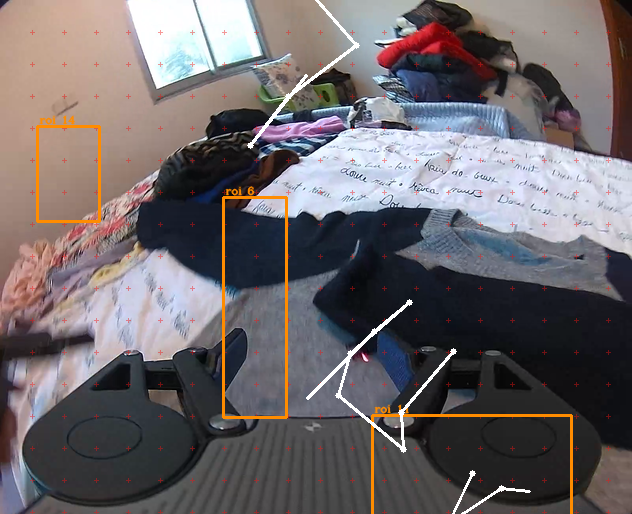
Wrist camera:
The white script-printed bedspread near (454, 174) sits 40.2 centimeters from the camera.
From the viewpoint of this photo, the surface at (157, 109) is 164.5 centimeters away.
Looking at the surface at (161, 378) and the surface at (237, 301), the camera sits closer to the surface at (161, 378).
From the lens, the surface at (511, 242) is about 24.0 centimeters away.
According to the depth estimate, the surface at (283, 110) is 199.3 centimeters from the camera.
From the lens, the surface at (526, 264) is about 22.4 centimeters away.
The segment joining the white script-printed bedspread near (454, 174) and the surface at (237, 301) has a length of 35.3 centimeters.
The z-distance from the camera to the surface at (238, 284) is 31.5 centimeters.
